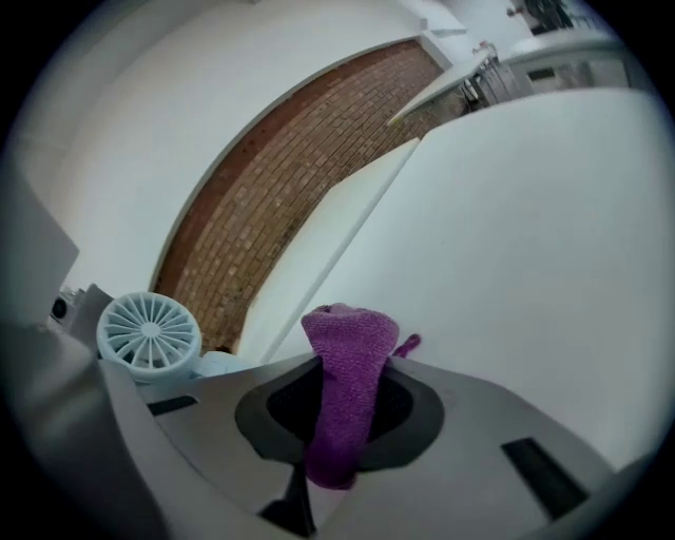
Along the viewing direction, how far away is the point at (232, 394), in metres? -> About 0.048 m.
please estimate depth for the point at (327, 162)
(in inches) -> About 40.5 in.
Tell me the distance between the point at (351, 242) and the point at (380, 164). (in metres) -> About 0.262 m.
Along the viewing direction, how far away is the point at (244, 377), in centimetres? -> About 5.9 cm.
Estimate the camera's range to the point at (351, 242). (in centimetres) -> About 27.0 cm.
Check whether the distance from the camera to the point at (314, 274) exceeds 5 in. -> Yes.
